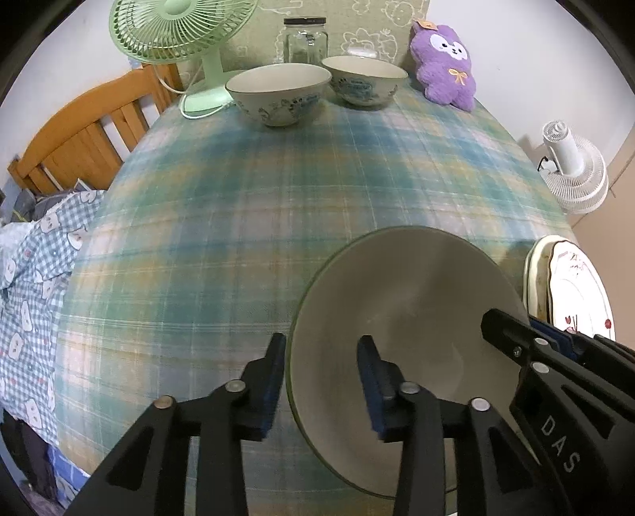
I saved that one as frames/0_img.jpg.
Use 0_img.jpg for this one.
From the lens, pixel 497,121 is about 13.8in away.
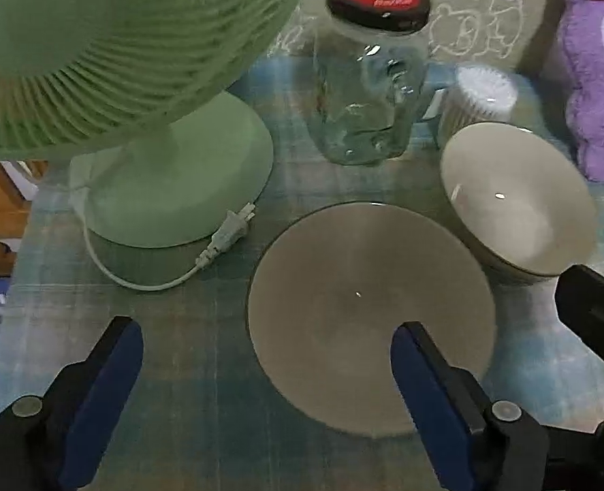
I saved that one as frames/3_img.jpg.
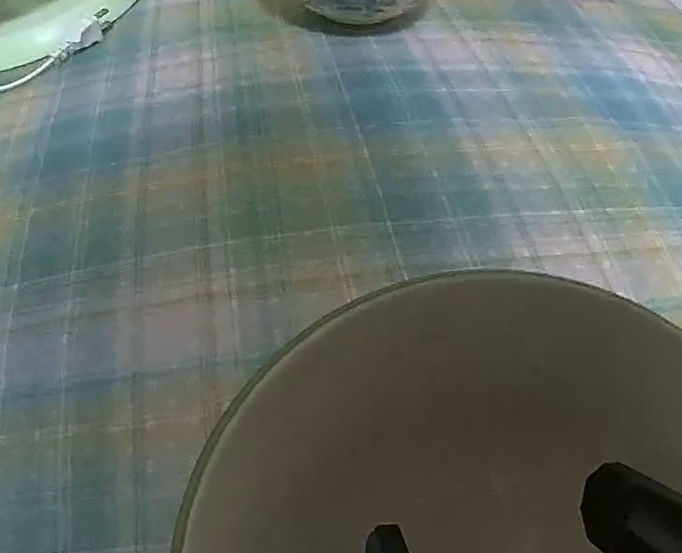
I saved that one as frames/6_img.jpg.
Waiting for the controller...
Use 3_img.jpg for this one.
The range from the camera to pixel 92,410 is 3.0in.
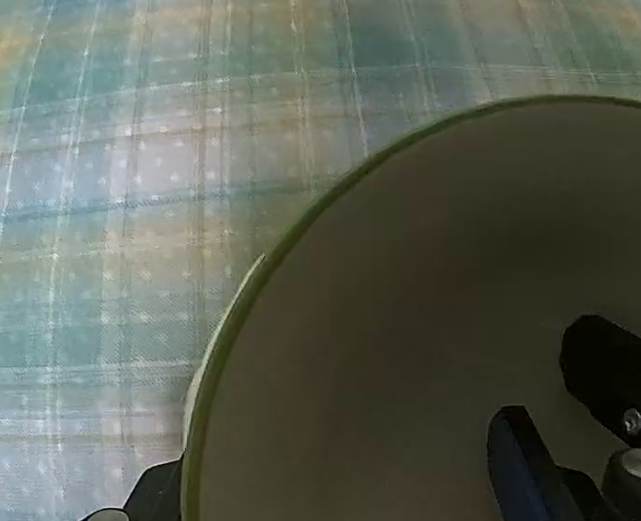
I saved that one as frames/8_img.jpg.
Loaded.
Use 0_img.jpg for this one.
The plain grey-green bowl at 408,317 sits 5.2in from the camera.
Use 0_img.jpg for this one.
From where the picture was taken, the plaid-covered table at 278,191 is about 8.5in away.
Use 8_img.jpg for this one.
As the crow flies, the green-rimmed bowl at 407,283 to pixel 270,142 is 6.0in.
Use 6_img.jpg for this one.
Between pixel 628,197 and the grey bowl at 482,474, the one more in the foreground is the grey bowl at 482,474.
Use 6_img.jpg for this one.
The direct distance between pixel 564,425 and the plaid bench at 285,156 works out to 8.1in.
